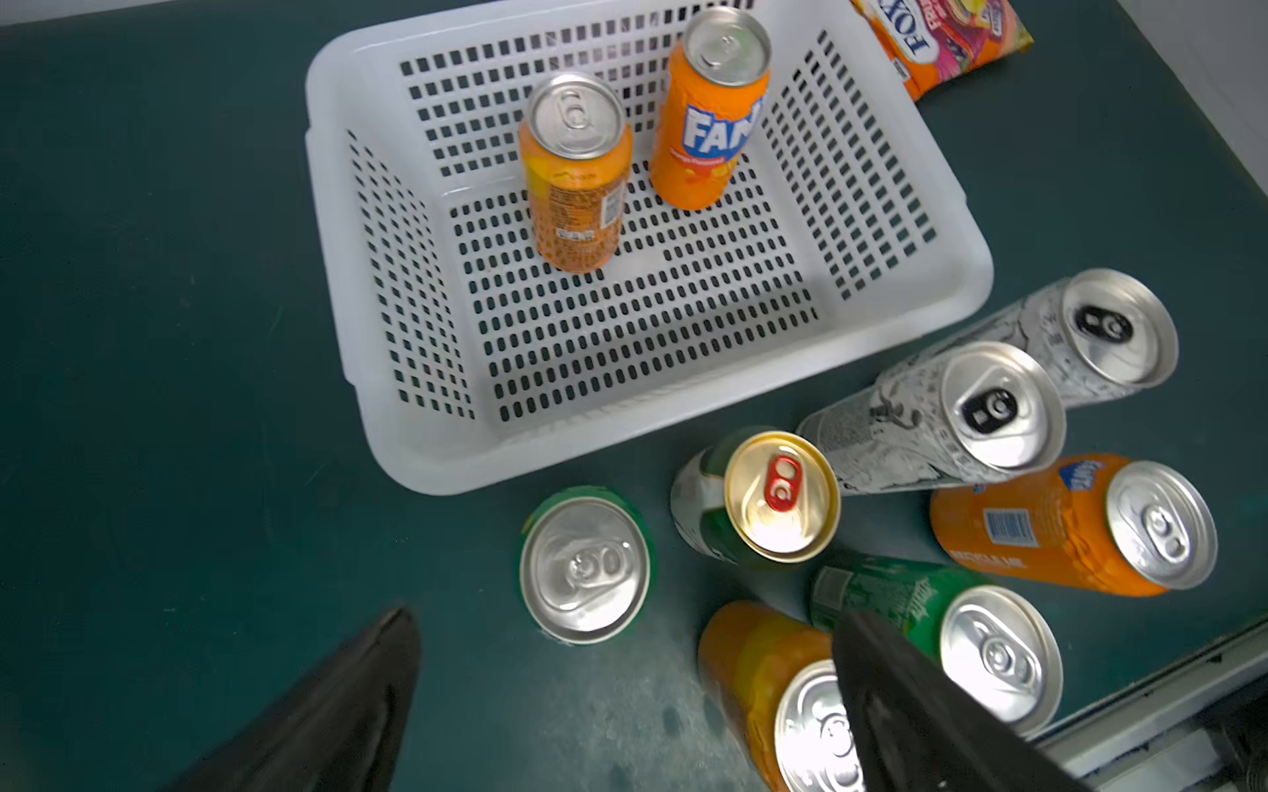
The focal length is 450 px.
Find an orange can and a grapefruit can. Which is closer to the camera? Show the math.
Orange can: at (1103, 523), depth: about 21.0 cm
Grapefruit can: at (574, 130), depth: about 24.0 cm
Comparison: 21.0 < 24.0
Closer to the camera: orange can
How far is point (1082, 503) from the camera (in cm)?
21.8
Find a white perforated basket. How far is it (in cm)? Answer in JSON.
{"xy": [512, 364], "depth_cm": 31.9}
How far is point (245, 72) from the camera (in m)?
0.375
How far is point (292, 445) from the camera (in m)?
0.299
